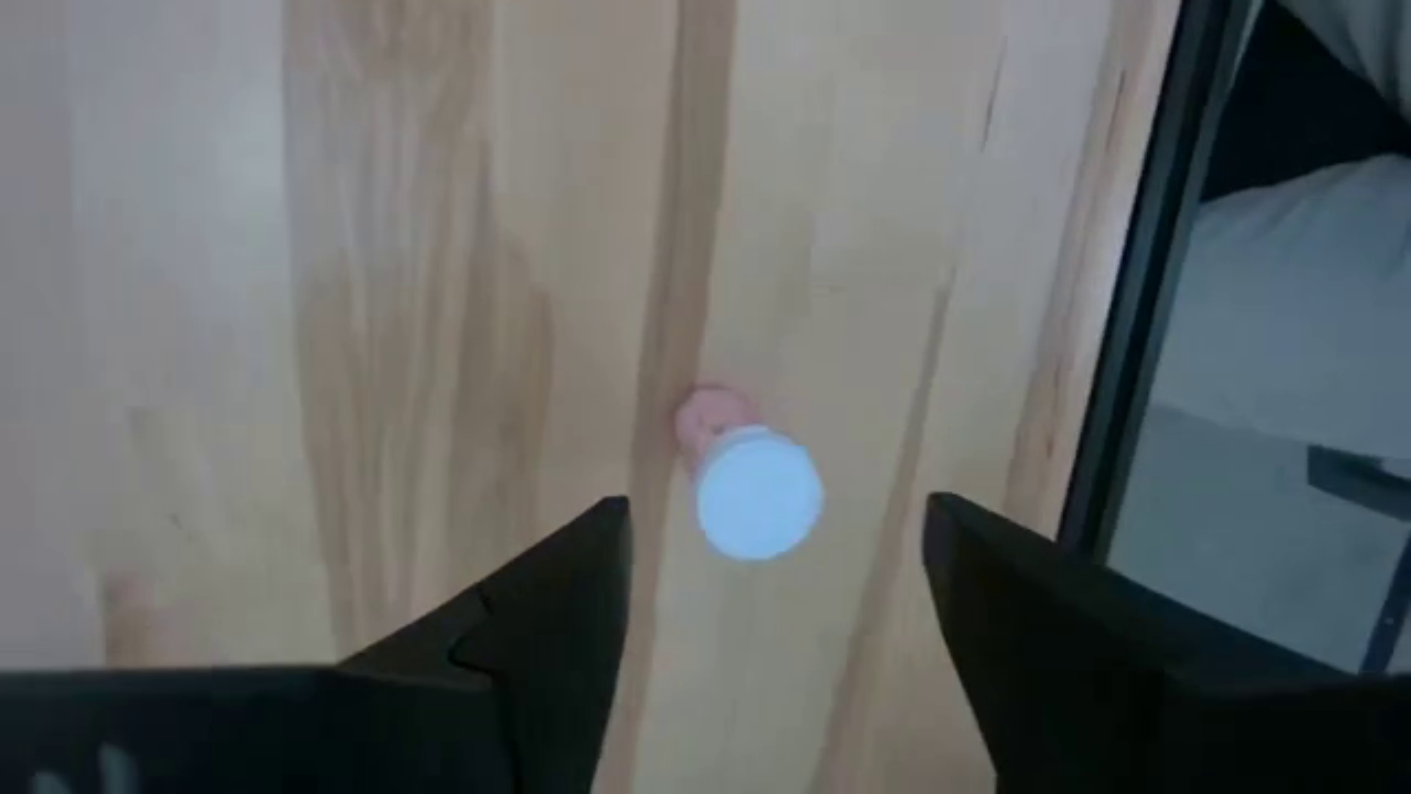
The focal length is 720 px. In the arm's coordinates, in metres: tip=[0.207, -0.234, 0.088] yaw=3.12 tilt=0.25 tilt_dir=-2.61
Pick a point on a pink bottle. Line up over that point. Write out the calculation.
Pink bottle: pixel (739, 468)
Where the gripper would land: (721, 457)
Offset right in the picture ≈ 0.004 m
Offset up in the picture ≈ -0.003 m
Picture right, in the arm's axes = (cos(yaw), sin(yaw)) = (cos(3.12), sin(3.12)) = (-1.000, 0.022)
Picture up, in the arm's axes = (-sin(yaw), cos(yaw)) = (-0.022, -1.000)
Move = offset right × picture right + offset up × picture up = 0.004 × (-1.000, 0.022) + (-0.003) × (-0.022, -1.000) = (-0.004, 0.003) m
Goal = tip + move = (0.207, -0.234) + (-0.004, 0.003) = (0.203, -0.231) m
Distance to move = √((-0.004)² + 0.003²) = 0.005 m
Lined up before moving (within 0.02 m)? 0.005 < 0.02, so yes
